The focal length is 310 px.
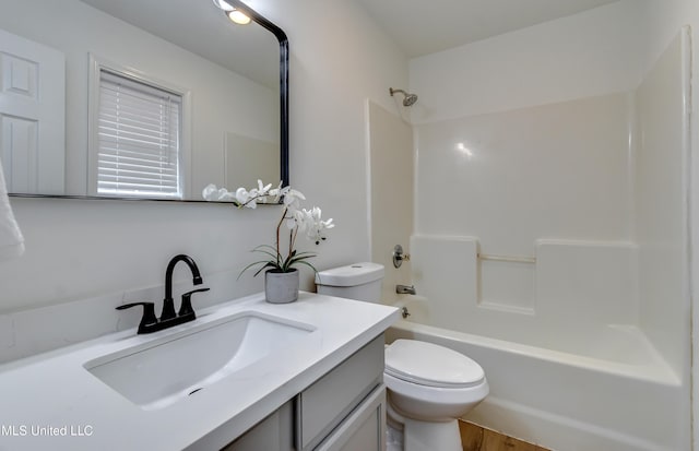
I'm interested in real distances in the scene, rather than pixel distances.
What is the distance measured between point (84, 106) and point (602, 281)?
2469 millimetres

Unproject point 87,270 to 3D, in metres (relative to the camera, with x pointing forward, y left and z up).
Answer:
(0.73, 0.63, -0.11)

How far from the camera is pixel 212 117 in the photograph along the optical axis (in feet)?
3.31

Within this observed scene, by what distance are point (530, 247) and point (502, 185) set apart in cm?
46

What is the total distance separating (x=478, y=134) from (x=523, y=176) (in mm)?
431

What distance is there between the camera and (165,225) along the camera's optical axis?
0.88 m

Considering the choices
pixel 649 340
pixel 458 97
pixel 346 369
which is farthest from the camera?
pixel 458 97

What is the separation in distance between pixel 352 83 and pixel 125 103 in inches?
48.0

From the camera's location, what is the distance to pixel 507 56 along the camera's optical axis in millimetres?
2125

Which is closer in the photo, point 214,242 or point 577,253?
point 214,242

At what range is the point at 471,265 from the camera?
7.20ft

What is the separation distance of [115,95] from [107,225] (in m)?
0.33

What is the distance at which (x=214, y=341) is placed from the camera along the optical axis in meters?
0.86

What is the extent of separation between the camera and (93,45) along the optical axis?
0.74 metres

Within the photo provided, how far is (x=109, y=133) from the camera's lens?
0.76 meters

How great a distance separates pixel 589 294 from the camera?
185 cm

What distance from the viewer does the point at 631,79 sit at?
178 cm

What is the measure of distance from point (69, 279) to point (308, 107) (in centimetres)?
109

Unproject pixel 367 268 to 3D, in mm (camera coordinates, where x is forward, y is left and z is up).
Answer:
(1515, -89, -211)

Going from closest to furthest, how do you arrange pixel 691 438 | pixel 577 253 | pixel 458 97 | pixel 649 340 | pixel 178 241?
1. pixel 178 241
2. pixel 691 438
3. pixel 649 340
4. pixel 577 253
5. pixel 458 97

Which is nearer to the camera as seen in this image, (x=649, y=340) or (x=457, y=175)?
(x=649, y=340)

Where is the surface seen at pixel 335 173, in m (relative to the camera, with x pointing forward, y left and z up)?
(1.60, 0.07, 0.27)

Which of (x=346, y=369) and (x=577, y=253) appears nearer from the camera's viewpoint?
(x=346, y=369)
